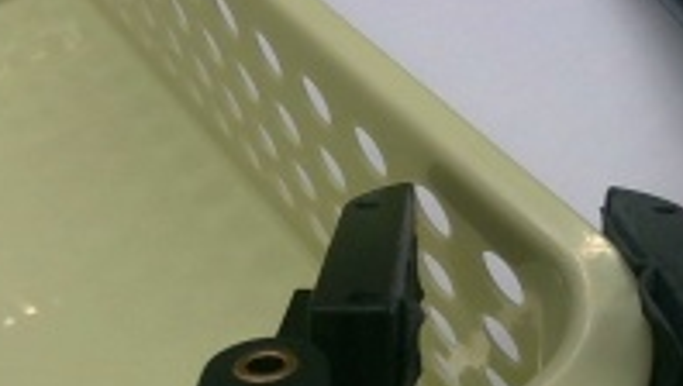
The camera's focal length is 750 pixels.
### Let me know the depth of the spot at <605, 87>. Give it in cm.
Somewhere near 21.0 centimeters.

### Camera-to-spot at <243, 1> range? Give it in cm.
The spot at <243, 1> sits about 15.2 centimeters away.

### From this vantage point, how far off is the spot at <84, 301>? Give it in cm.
It's about 19.6 centimeters away.

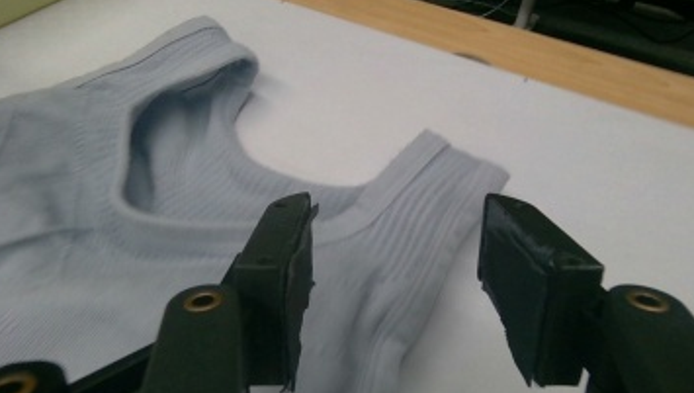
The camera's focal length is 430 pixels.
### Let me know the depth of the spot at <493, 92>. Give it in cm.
Somewhere near 27.4 centimeters.

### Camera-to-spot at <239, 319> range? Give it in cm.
The spot at <239, 319> sits about 6.2 centimeters away.

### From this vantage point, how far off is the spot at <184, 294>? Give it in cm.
It's about 6.7 centimeters away.

